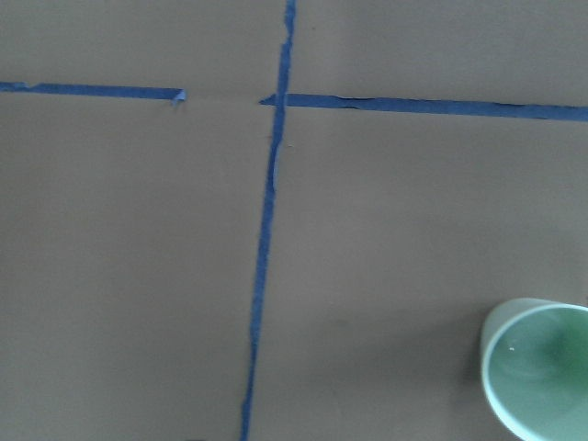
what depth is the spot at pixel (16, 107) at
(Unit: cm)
The spot at pixel (16, 107) sits about 42.4 centimetres away.
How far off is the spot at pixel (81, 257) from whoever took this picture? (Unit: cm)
It's roughly 40.1 centimetres from the lens.
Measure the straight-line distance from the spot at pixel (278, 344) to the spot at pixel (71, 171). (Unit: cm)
I get 25.5 centimetres.
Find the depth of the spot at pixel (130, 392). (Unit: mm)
Roughly 385 millimetres from the viewpoint.
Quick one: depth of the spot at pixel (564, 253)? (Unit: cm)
The spot at pixel (564, 253) sits about 28.7 centimetres away.
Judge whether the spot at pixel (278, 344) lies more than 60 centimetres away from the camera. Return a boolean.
false
